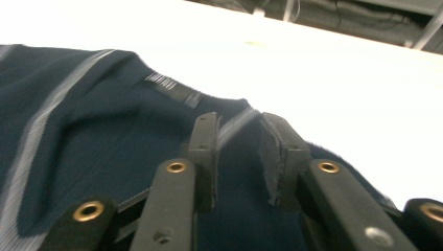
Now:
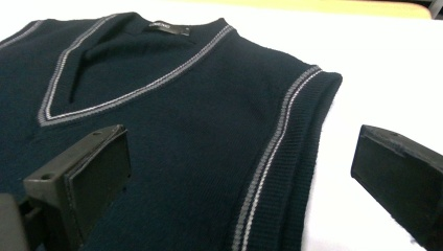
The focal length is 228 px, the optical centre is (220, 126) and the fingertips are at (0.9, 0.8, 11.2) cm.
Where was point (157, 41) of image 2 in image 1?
[152, 107]
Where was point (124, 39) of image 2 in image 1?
[114, 97]
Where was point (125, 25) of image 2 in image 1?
[120, 68]
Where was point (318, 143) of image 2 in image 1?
out of view
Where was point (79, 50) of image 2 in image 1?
[59, 112]
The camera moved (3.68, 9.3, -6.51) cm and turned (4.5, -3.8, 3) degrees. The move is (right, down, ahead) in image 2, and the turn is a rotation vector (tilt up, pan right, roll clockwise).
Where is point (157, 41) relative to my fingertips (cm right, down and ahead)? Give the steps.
Match in image 1: (152, 107)
Lens distortion: small
Corrected for the turn = (152, 107) rotated by (-4.5, 3.8, -3) degrees = (168, 128)
Disparity in y = 128 - 41 = 87 px
Pixels from centre = 128 - 126 = 2 px
Depth = (focal length · move down - pixels from centre · move ahead) / disparity = (228 · 9.3 - 2 · (-6.51)) / 87 = (2120.4 - (-13.02)) / 87 = 2133.42 / 87 = 24.5 cm
Right of the camera = (x - centre x) · depth / focal length = (157 - 220) · 24.5 / 228 = -6.8 cm
Down from the camera = (y - centre y) · depth / focal length = (41 - 126) · 24.5 / 228 = -9.1 cm
Offset = (right, down, depth) - fingertips = (-6.8, -9.1, 24.5) - (0.9, 0.8, 11.2) = (-7.7, -9.9, 13.3) cm
Between the fingers? no
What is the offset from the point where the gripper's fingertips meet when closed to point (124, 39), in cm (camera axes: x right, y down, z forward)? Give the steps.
Match in image 1: (114, 97)
Lens distortion: small
Corrected for the turn = (114, 97) rotated by (-4.5, 3.8, -3) degrees = (132, 121)
Disparity in y = 121 - 39 = 82 px
Pixels from centre = 121 - 126 = -5 px
Depth = (focal length · move down - pixels from centre · move ahead) / disparity = (228 · 9.3 - (-5) · (-6.51)) / 82 = (2120.4 - 32.55) / 82 = 2087.85 / 82 = 25.5 cm
Right of the camera = (x - centre x) · depth / focal length = (124 - 220) · 25.5 / 228 = -10.7 cm
Down from the camera = (y - centre y) · depth / focal length = (39 - 126) · 25.5 / 228 = -9.7 cm
Offset = (right, down, depth) - fingertips = (-10.7, -9.7, 25.5) - (0.9, 0.8, 11.2) = (-11.6, -10.5, 14.3) cm
Between the fingers? no
